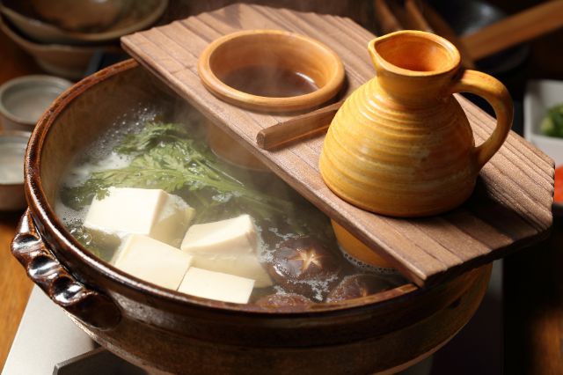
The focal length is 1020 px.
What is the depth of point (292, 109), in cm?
65.0
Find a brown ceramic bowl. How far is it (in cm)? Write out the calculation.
Position in the image: (274, 72)
Edges: (198, 65), (344, 76)
Size in pixels = √((344 - 198)² + (76 - 65)²) = 146 px
Real size ≈ 10.2 cm
Depth = focal length · real size / size in pixels = 1020 · 10.2 / 146 = 71.3 cm
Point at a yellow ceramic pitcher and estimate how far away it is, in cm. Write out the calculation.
Position in the image: (412, 129)
Edges: (362, 207), (457, 52)
Size in pixels = √((457 - 362)² + (207 - 52)²) = 182 px
Real size ≈ 10.3 cm
Depth = focal length · real size / size in pixels = 1020 · 10.3 / 182 = 57.7 cm
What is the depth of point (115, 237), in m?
0.646
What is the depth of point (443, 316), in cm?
61.3
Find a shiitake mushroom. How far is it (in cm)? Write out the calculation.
Position in the image: (305, 268)
Edges: (273, 255), (338, 279)
Size in pixels = √((338 - 273)² + (279 - 255)²) = 69 px
Real size ≈ 4.3 cm
Depth = focal length · real size / size in pixels = 1020 · 4.3 / 69 = 63.6 cm
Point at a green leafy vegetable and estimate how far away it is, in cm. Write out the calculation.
Position in the image: (174, 173)
Edges: (65, 187), (290, 203)
Size in pixels = √((290 - 65)² + (203 - 187)²) = 226 px
Real size ≈ 15.5 cm
Depth = focal length · real size / size in pixels = 1020 · 15.5 / 226 = 70.0 cm
